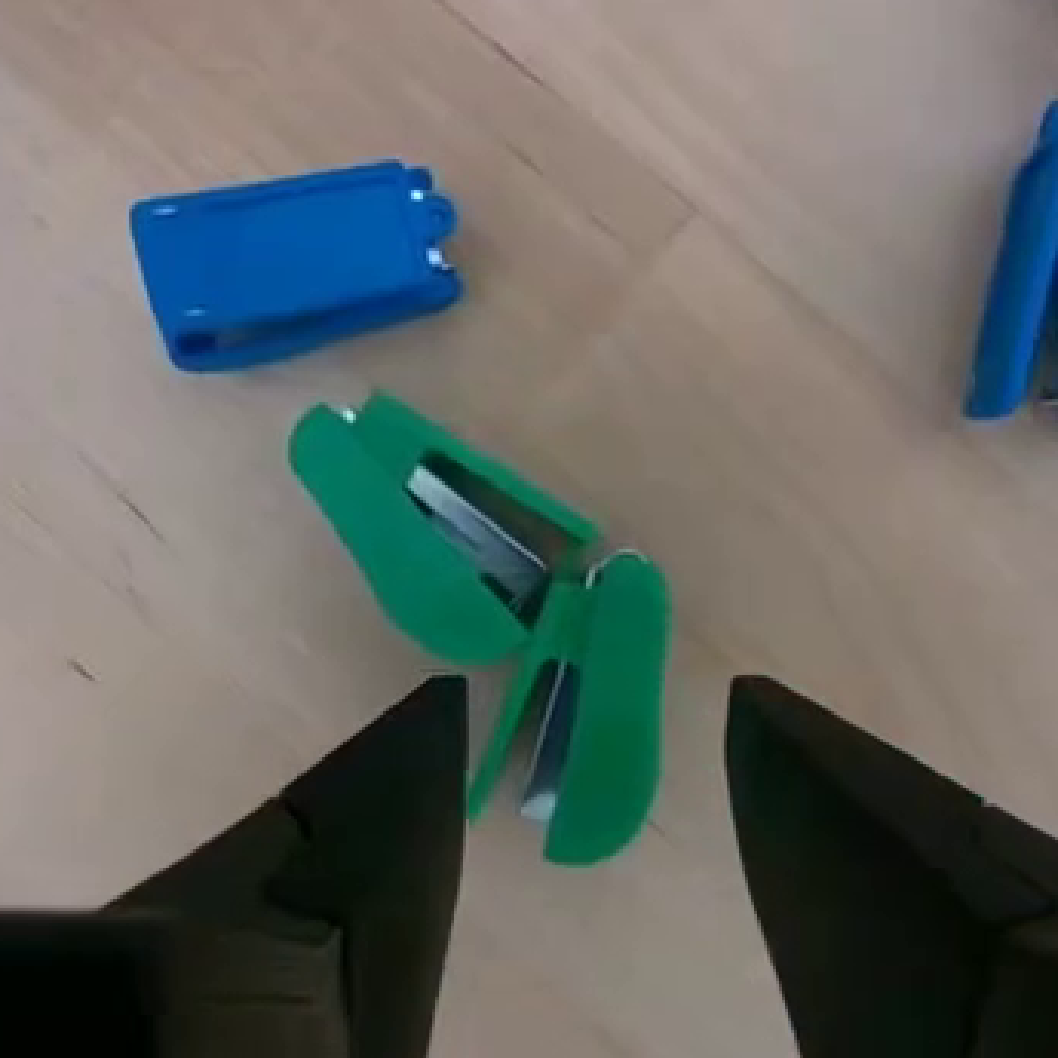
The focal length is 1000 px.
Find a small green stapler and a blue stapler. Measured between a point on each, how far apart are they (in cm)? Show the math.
Small green stapler: at (498, 581), depth ≈ 12.6 cm
Blue stapler: at (292, 262), depth ≈ 11.9 cm
Offset across the image ≈ 4.6 cm
Depth offset = 12.6 - 11.9 = 0.7 cm
Distance = sqrt(offset across the image^2 + depth offset^2) = sqrt(4.6^2 + 0.7^2) = 4.7 cm
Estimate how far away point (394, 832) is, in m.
0.07
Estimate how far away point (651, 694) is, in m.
0.12
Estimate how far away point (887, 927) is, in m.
0.07
